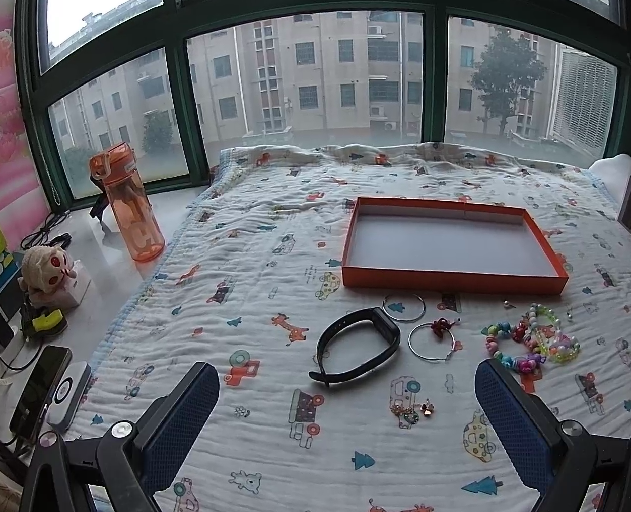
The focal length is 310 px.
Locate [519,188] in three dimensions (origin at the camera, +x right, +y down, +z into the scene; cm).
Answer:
(44.4, -15.6, 56.4)

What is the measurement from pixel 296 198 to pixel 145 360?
394 millimetres

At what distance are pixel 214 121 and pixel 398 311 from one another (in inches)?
26.58

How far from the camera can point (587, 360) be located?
0.748 feet

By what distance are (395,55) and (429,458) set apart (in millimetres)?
746

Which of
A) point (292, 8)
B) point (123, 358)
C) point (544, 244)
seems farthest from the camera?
point (292, 8)

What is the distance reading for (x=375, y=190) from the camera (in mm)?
587

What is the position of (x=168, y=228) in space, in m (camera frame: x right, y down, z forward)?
(-0.319, -0.063, 0.615)

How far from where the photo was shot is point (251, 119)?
72.1 cm

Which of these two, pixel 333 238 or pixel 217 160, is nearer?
pixel 333 238

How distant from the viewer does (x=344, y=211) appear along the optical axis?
21.02 inches

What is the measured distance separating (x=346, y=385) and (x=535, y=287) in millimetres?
268

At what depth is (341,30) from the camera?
1.860 feet

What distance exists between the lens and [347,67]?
622mm

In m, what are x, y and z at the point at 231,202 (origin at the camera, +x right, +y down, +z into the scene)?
(-0.171, -0.108, 0.609)

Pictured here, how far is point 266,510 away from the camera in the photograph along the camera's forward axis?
17.4 centimetres

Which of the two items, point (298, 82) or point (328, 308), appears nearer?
point (328, 308)

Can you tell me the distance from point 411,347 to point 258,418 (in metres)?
0.166

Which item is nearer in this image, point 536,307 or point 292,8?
point 536,307

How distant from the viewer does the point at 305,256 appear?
442 millimetres

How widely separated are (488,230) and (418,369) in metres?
0.299

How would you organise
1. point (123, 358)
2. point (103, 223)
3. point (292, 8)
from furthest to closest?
point (103, 223)
point (292, 8)
point (123, 358)

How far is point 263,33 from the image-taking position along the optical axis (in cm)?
58.3
